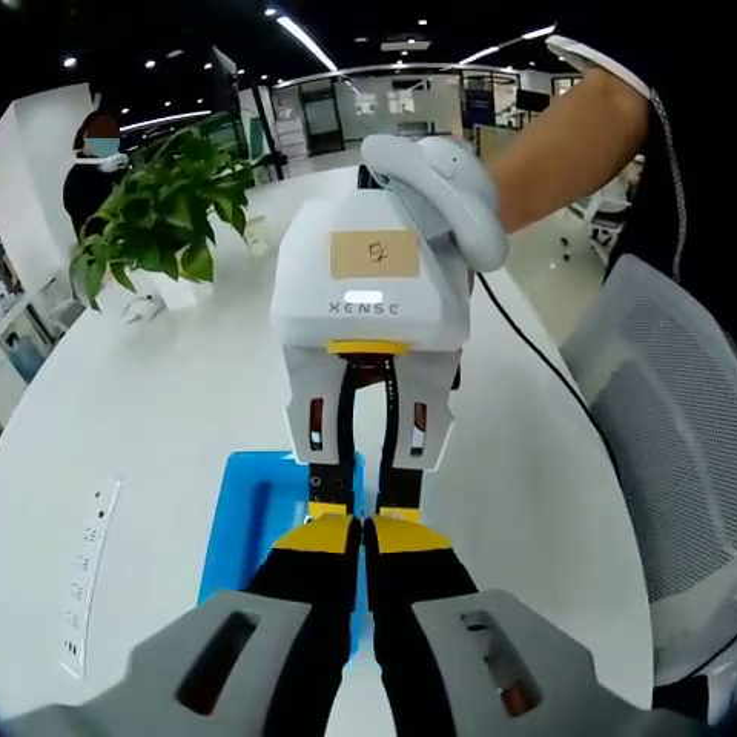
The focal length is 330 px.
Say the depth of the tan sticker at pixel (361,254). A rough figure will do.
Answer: Around 9 centimetres
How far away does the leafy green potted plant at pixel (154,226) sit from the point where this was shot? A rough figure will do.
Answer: Around 42 centimetres
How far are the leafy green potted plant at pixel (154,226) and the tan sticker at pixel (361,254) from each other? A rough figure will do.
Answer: Around 52 centimetres
